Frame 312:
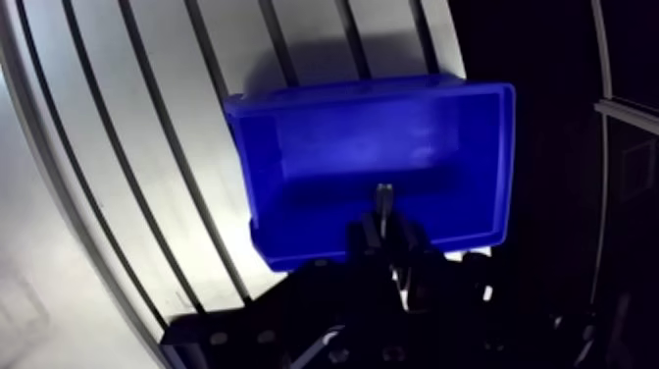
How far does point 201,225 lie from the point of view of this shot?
Around 30 cm
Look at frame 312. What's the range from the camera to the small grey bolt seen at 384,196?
Around 17 cm
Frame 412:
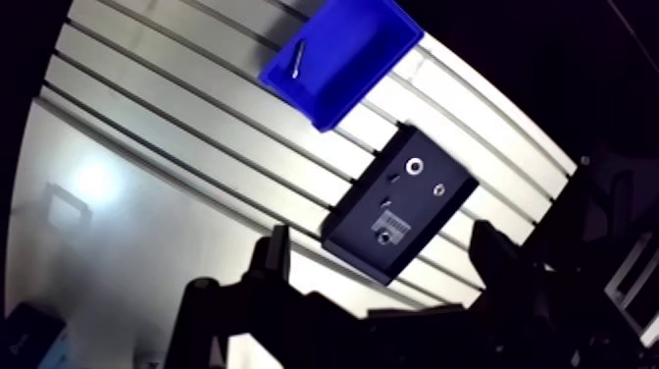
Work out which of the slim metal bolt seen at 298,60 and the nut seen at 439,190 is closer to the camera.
The slim metal bolt
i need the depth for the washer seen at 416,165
Around 50 cm
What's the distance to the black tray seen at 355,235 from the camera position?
Around 54 cm
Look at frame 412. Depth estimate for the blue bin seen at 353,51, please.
Around 45 cm
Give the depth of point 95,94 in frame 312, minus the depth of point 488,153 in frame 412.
-25 cm
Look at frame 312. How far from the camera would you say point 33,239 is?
Around 30 cm
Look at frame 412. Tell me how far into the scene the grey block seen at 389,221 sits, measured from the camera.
Around 53 cm
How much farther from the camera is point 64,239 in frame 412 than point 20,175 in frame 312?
26 cm
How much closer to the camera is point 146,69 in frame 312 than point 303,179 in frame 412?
26 cm
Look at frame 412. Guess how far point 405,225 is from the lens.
Around 54 cm
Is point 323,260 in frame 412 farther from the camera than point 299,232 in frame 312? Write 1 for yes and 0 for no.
1
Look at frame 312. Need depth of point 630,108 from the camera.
Around 105 cm
